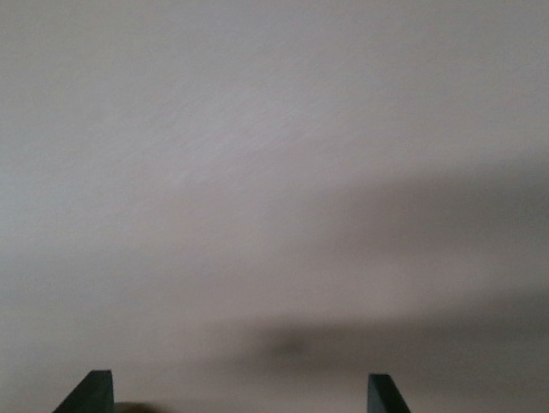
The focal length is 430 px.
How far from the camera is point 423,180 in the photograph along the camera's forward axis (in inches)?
7.56

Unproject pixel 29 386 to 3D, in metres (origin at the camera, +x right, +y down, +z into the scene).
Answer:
(-0.148, 0.109, 0.254)

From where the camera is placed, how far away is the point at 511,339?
190 mm

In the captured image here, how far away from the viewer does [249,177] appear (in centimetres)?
21.0

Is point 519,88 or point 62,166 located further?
point 62,166

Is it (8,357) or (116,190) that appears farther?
(8,357)

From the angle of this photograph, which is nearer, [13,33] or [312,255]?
[312,255]

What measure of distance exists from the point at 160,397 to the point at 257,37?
0.195 m

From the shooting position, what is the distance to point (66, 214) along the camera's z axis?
0.775 ft

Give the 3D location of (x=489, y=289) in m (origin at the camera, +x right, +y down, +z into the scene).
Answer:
(0.095, 0.037, 0.190)

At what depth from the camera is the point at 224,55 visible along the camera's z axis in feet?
0.681

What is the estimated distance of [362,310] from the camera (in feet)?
0.668

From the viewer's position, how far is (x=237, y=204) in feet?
0.699

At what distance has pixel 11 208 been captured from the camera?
0.244 meters

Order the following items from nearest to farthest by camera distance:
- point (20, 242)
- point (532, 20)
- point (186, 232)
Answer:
point (532, 20), point (186, 232), point (20, 242)

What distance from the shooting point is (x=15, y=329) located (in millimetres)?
252

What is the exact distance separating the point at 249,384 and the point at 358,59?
0.548 ft

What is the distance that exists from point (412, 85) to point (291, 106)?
5.4cm

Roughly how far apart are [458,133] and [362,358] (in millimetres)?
113

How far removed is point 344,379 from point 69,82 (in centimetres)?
20.7

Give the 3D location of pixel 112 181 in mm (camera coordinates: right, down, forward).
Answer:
(-85, -13, 228)

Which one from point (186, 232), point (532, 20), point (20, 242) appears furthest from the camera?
point (20, 242)

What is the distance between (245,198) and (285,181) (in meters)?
0.022
